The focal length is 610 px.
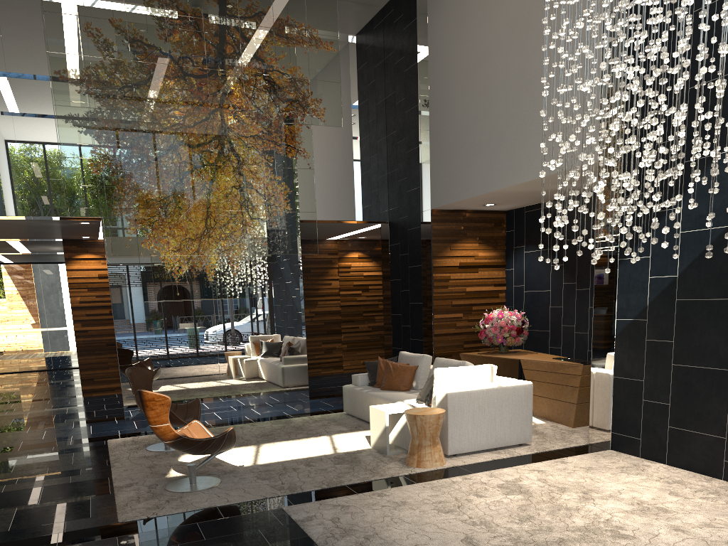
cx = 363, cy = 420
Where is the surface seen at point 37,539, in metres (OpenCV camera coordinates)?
(-2.33, 0.85, 4.38)

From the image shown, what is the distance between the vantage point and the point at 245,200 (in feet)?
26.7

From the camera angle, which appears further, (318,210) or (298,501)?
(318,210)

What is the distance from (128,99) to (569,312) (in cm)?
618

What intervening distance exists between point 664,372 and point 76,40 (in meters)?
7.38

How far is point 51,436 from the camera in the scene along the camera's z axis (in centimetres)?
788

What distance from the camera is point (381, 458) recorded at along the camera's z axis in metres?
6.18

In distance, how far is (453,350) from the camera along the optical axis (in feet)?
30.5

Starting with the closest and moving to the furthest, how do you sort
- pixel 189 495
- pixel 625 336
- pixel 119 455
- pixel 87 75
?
pixel 189 495
pixel 625 336
pixel 119 455
pixel 87 75

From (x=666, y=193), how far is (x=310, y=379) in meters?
8.15

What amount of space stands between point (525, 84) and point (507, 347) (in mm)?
3313

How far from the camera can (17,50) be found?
25.0 feet

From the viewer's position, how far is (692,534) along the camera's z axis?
3986 millimetres

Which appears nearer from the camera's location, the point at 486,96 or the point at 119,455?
the point at 119,455

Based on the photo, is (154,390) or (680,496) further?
(154,390)

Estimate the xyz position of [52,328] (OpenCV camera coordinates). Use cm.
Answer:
(-832, -246, 1636)

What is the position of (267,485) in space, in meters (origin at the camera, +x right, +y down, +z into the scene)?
(-0.85, 0.58, 5.40)

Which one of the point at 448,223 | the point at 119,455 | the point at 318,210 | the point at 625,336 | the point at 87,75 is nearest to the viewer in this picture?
the point at 625,336

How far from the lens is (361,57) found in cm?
937

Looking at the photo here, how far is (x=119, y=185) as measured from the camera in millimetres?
7514

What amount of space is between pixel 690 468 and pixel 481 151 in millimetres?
4544

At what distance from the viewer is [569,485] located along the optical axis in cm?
509

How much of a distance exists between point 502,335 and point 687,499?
4272 millimetres
